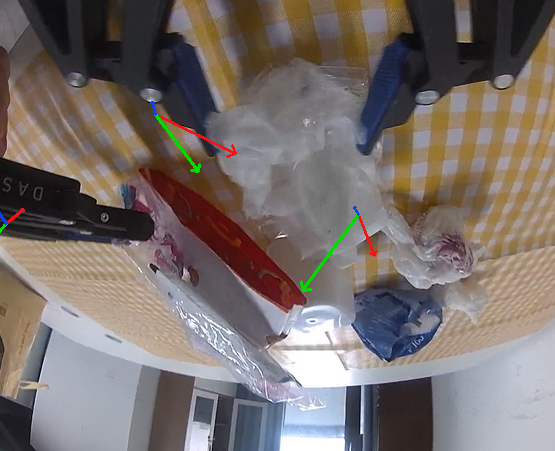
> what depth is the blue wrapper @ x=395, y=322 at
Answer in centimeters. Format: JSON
{"result_cm": 23.4}
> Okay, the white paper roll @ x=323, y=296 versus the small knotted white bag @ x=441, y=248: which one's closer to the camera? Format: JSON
{"result": "small knotted white bag"}
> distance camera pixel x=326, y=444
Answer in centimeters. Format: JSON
{"result_cm": 269.9}
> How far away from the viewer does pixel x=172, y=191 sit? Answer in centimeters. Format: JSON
{"result_cm": 15.0}
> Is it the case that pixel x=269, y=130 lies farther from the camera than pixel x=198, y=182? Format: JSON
{"result": false}
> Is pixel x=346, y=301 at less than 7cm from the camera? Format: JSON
{"result": false}
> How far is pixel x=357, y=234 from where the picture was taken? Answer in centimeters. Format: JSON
{"result_cm": 12.8}
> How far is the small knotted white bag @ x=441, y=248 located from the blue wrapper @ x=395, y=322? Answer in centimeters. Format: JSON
{"result_cm": 12.0}
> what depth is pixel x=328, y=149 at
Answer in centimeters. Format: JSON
{"result_cm": 11.0}
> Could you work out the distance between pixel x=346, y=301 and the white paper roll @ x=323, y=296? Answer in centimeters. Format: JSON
{"result_cm": 2.0}
